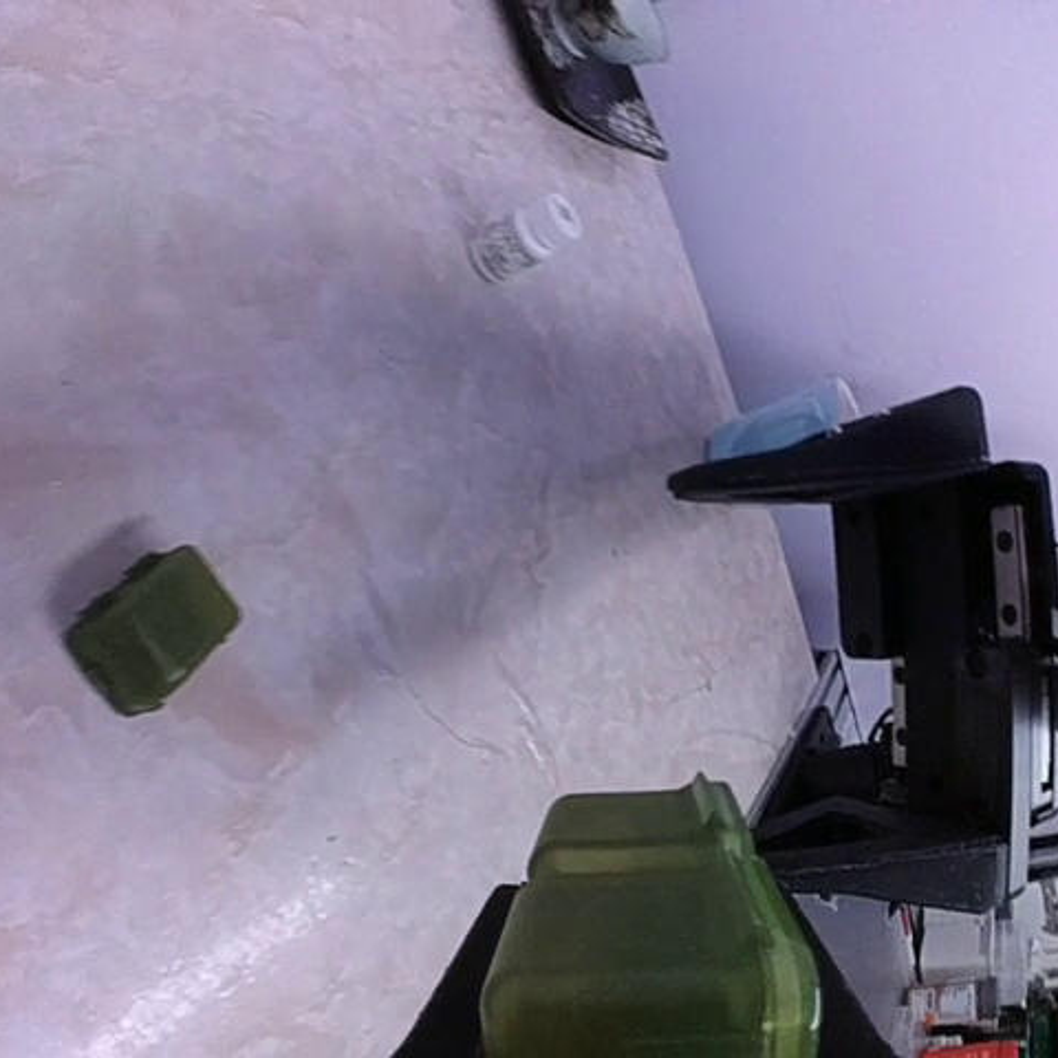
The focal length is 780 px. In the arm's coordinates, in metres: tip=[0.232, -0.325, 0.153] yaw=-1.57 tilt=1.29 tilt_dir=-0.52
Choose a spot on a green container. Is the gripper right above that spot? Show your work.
Green container: pixel (666, 953)
Where the gripper would land: (143, 885)
Error right in the image ≈ -0.027 m, after correcting for the viewing angle (in raw pixels, the point is right of the landing spot)
Error up in the image ≈ -0.005 m
Image right, in the arm's axes = (cos(yaw), sin(yaw)) = (cos(-1.57), sin(-1.57)) = (0.001, -1.000)
Image up, in the arm's axes = (-sin(yaw), cos(yaw)) = (1.000, 0.001)
Move = error right · image right + error up · image up = -0.027 · (0.001, -1.000) + (-0.005) · (1.000, 0.001) = (-0.005, 0.027) m
New position = tip + move = (0.232, -0.325) + (-0.005, 0.027) = (0.227, -0.298) m
Distance to move = √((-0.005)² + 0.027²) = 0.027 m
Lined up (within 0.02 m)? 0.027 ≥ 0.02, so no
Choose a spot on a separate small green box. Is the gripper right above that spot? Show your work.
Separate small green box: pixel (144, 633)
Where the gripper would land: (143, 885)
Error right in the image ≈ -0.022 m
Error up in the image ≈ 0.058 m
Image right, in the arm's axes = (cos(yaw), sin(yaw)) = (cos(-1.57), sin(-1.57)) = (0.001, -1.000)
Image up, in the arm's axes = (-sin(yaw), cos(yaw)) = (1.000, 0.001)
Move = error right · image right + error up · image up = -0.022 · (0.001, -1.000) + 0.058 · (1.000, 0.001) = (0.058, 0.022) m
New position = tip + move = (0.232, -0.325) + (0.058, 0.022) = (0.290, -0.303) m
Distance to move = √(0.058² + 0.022²) = 0.062 m
Lined up (within 0.02 m)? 0.062 ≥ 0.02, so no
